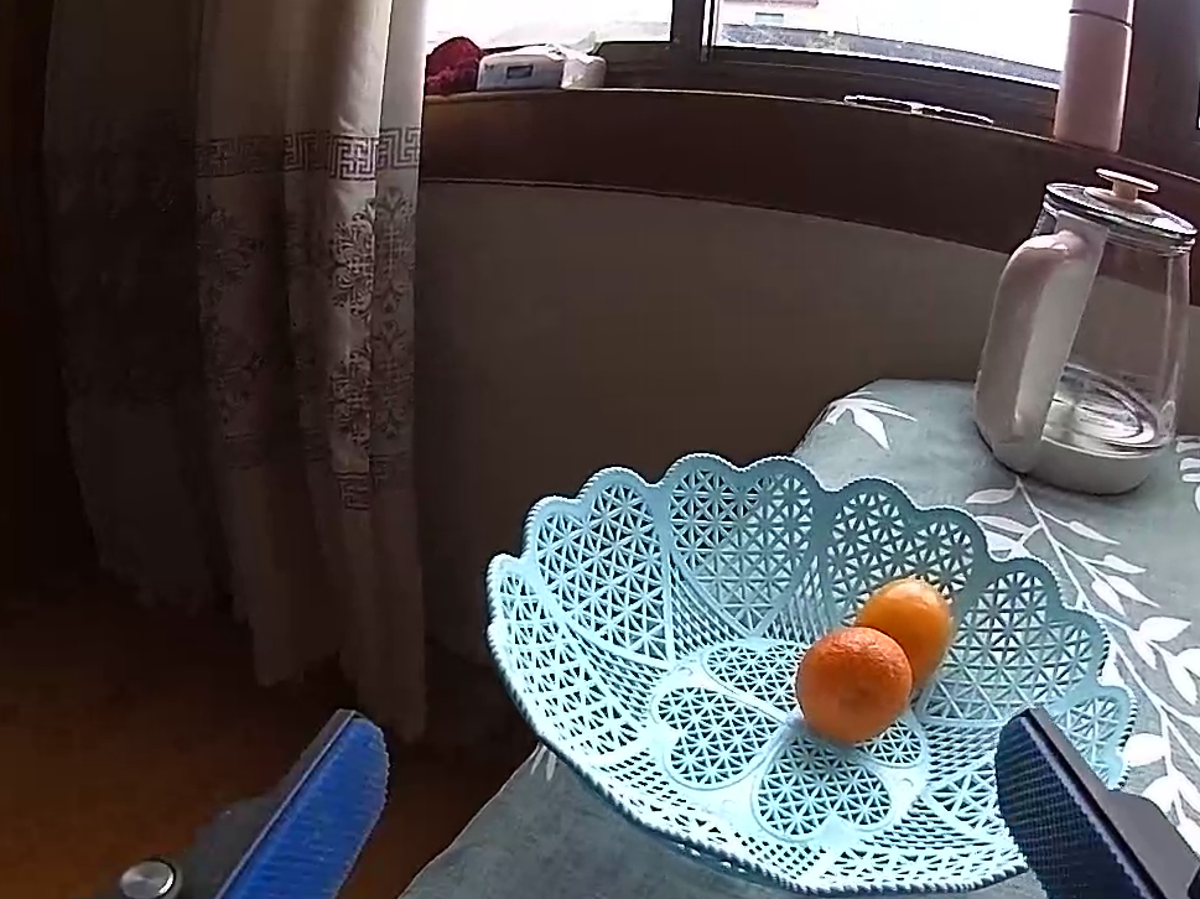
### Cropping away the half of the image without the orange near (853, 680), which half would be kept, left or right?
right

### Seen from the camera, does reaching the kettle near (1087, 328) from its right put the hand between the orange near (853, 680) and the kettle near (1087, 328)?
no

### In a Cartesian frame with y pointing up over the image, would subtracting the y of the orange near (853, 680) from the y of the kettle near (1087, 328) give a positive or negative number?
positive

